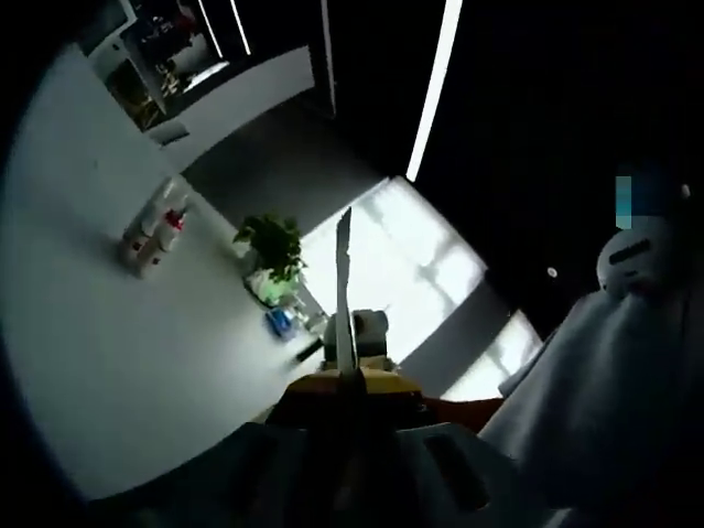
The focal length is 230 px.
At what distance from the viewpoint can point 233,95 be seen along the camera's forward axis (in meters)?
1.951

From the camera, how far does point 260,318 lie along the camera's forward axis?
2.762ft

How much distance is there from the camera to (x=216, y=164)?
2820 mm

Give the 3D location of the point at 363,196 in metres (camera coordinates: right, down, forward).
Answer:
(0.136, -0.841, 2.848)

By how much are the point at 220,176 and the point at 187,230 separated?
107.19 inches

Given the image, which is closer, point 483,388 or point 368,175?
point 483,388

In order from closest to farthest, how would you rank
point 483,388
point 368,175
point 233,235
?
point 233,235 → point 483,388 → point 368,175

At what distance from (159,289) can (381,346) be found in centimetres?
42.4

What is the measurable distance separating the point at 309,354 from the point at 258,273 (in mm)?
435

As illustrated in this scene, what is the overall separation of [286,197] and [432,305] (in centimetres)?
218.1

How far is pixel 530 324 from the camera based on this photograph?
2.403 meters

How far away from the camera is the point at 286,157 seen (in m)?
2.924

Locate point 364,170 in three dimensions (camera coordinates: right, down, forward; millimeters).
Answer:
(158, -1247, 2943)

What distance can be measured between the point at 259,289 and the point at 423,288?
2.009 m

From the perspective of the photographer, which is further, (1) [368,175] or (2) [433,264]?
(1) [368,175]

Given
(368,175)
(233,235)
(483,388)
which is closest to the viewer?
(233,235)

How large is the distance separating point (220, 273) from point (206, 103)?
7.980 ft

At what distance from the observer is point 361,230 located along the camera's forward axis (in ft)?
9.131

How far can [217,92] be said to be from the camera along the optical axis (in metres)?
1.770

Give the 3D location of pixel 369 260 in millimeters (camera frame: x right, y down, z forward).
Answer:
(202, -38, 2680)

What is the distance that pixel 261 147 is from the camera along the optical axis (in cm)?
294.2

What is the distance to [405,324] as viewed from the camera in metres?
2.463

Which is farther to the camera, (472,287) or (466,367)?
(472,287)
